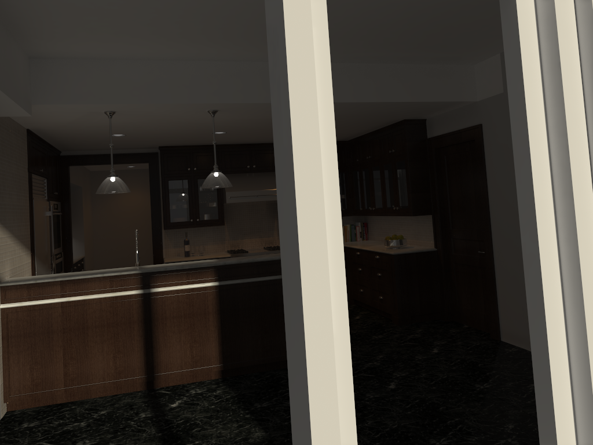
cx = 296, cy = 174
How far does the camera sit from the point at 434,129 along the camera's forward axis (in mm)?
6519

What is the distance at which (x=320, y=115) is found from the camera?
3.87 ft

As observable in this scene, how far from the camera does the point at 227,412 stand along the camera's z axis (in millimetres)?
4003

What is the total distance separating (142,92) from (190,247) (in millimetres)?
3600

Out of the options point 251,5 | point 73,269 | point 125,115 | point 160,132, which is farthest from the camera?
point 73,269

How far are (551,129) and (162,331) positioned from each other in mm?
4099

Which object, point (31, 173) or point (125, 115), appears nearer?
point (125, 115)

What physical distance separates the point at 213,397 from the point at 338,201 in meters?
3.75

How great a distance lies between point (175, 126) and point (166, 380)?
2.79 meters

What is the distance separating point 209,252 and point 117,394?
3568 millimetres

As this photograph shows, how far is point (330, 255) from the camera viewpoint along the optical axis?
116 centimetres

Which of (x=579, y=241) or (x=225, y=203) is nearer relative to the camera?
(x=579, y=241)

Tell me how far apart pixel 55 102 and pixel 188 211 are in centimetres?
351

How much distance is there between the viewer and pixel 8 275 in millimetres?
4590

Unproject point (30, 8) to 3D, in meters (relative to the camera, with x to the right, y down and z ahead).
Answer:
(-1.77, -1.10, 3.40)

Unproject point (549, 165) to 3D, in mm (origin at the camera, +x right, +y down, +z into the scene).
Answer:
(673, -23, 1362)

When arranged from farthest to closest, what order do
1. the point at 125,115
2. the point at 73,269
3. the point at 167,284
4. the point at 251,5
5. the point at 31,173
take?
the point at 73,269 → the point at 31,173 → the point at 125,115 → the point at 167,284 → the point at 251,5

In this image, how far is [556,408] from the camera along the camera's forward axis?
131 cm

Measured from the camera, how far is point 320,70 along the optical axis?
1188 mm

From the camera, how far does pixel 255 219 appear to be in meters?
8.30

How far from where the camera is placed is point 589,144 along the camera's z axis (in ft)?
4.34

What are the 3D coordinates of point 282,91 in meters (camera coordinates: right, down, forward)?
(-0.03, -0.19, 1.14)

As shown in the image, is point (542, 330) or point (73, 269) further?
point (73, 269)
